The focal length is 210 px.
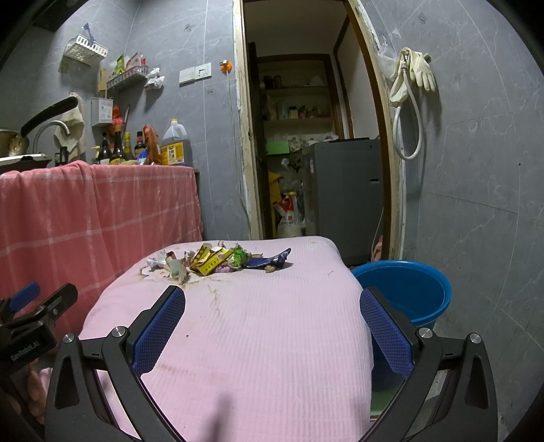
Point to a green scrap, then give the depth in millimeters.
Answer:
(240,255), 362 millimeters

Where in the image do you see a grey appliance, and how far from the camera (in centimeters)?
(343, 194), 124.0 centimeters

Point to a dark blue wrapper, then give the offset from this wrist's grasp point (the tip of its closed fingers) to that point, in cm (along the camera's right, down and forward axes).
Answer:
[270,260], offset (0.1, 2.2, 22.5)

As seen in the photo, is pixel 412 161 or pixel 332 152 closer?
pixel 412 161

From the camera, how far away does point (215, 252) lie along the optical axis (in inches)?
14.43

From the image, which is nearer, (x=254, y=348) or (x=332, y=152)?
(x=254, y=348)

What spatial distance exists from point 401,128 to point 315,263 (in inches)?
34.16

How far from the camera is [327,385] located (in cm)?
12.8

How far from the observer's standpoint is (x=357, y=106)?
4.950ft

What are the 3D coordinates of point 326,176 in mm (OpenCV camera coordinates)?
(346, -305, 1218)

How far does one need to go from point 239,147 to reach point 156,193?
45.0 centimetres

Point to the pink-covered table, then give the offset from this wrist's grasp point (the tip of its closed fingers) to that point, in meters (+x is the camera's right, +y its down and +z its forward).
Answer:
[255,323], offset (-0.017, 0.072, 0.088)

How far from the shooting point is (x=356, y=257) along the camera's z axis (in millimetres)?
1343

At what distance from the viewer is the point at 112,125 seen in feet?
2.515

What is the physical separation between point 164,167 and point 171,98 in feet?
1.708

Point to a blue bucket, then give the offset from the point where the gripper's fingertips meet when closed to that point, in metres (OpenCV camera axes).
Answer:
(408,292), offset (0.380, 0.146, 0.332)

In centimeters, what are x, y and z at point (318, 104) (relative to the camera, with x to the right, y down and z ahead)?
(51.6, -130.9, 191.9)

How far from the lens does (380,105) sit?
831 mm

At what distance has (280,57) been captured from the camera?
1773 mm

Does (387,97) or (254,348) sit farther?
(387,97)

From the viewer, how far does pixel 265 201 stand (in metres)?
1.747

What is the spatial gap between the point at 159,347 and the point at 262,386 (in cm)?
10.5
